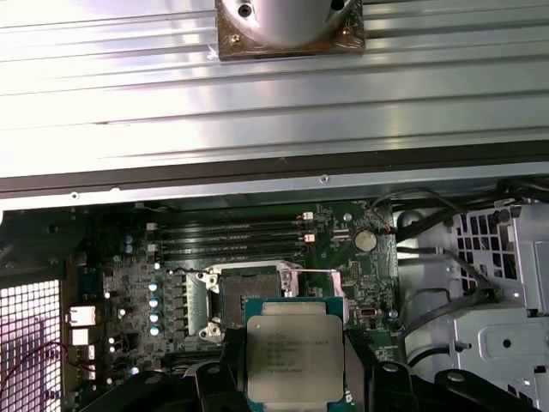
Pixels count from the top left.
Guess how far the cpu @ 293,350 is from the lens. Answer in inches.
It's about 5.9 in away.
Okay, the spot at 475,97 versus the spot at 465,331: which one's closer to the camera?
Should be the spot at 465,331.
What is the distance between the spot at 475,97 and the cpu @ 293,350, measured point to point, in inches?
approx 13.8 in
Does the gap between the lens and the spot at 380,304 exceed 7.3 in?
Yes.
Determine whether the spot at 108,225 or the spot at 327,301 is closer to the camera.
It looks like the spot at 327,301 is nearer.
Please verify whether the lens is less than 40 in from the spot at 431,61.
Yes.
